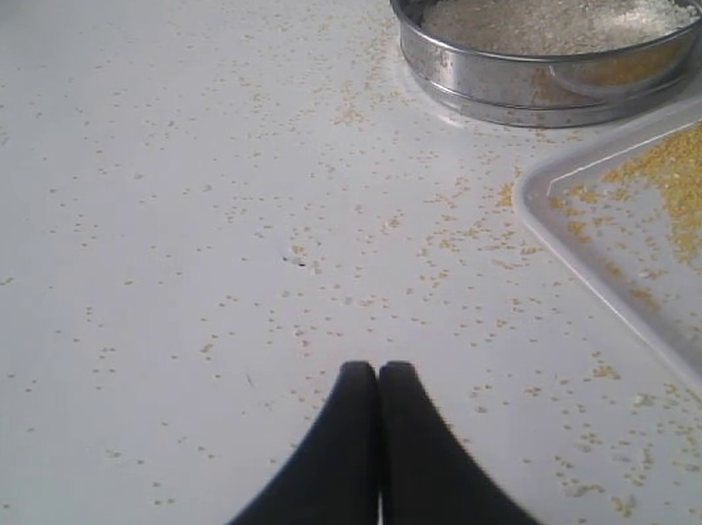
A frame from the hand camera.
Prompt: Distance of the white tray at (567, 207) from the lens in millimetres?
Response: 321

Prompt: Find the depth of the round steel sieve at (565, 32). Measure in millimetres.
Response: 417

Prompt: When you look at this photo, can you tell me which of the two, the spot at pixel (81, 359) or the spot at pixel (227, 174), is positioned farther away from the camera that took it?
Response: spot at pixel (227, 174)

Prompt: How far off is the spot at pixel (547, 203) from whoever took this picture in millimetres?
Response: 325

Prompt: How much more remote from the camera is the spot at pixel (589, 55) than the spot at pixel (522, 488) in millimetres?
Response: 94

